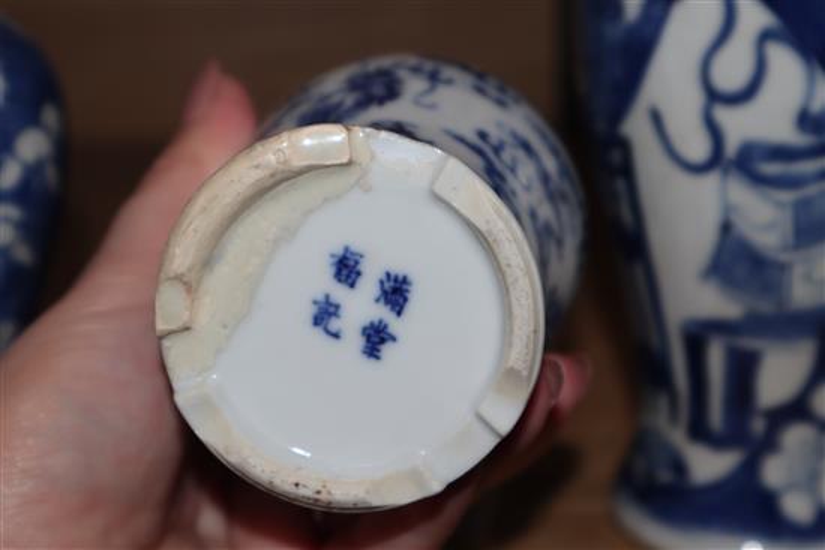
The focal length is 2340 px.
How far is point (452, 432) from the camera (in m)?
0.455
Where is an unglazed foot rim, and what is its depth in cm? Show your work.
Location: (198, 370)
Edges: (177, 224), (519, 412)
Span in pixels = sqrt((519 - 177)^2 + (412 - 224)^2) = 390 px
Physical span ≈ 7.5 cm
Depth = focal length * physical span / span in pixels = 2340 * 7.5 / 390 = 45.0 cm
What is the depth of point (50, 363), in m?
0.509
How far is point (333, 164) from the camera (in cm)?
44.7
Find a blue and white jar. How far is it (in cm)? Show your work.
Location: (372, 285)
Edges: (246, 474), (503, 87)
Span in pixels = sqrt((503 - 246)^2 + (474 - 87)^2) = 465 px
Physical span ≈ 9.0 cm
Depth = focal length * physical span / span in pixels = 2340 * 9.0 / 465 = 45.3 cm
